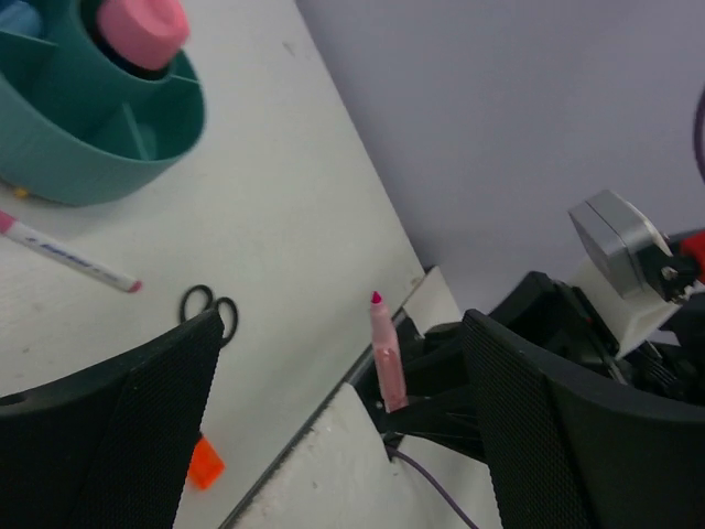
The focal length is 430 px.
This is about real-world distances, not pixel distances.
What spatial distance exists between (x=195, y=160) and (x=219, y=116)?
8.1cm

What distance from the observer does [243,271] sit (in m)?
0.443

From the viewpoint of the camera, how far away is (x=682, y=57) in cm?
58.9

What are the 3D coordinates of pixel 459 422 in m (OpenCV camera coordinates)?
(0.058, 0.090, 0.248)

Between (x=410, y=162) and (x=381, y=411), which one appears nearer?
(x=381, y=411)

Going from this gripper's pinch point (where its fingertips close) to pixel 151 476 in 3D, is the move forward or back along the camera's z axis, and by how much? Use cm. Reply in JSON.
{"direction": "back", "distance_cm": 5.0}

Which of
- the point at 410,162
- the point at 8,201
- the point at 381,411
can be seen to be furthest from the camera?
the point at 410,162

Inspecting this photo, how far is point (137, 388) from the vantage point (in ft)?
0.302

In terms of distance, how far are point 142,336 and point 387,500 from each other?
1.114 feet

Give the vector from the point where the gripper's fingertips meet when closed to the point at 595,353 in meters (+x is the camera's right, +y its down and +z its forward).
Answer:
(0.123, 0.017, 0.059)

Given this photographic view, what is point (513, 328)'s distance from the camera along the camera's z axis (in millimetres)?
252

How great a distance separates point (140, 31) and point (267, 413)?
32.1 centimetres

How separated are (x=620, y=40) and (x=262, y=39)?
516 millimetres

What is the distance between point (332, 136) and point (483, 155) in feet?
0.860

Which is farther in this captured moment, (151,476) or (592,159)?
(592,159)

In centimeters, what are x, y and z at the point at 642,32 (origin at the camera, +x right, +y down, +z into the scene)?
(39.8, -33.1, 59.7)

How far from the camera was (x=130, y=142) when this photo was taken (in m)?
0.279

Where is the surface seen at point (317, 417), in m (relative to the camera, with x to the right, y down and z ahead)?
(-0.044, 0.159, 0.457)

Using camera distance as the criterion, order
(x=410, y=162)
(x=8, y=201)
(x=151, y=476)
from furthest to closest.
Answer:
(x=410, y=162) > (x=8, y=201) > (x=151, y=476)

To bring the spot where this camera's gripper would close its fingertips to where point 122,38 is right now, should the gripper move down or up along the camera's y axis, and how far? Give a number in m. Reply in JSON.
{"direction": "up", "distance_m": 0.156}

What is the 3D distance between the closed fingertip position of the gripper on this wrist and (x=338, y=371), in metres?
0.379

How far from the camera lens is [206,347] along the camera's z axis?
0.441 ft

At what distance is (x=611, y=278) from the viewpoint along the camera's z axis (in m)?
0.202

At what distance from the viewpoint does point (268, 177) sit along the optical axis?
525 mm

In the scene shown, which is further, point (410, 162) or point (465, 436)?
point (410, 162)

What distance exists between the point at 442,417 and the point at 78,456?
0.671 feet

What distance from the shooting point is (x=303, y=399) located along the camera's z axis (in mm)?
450
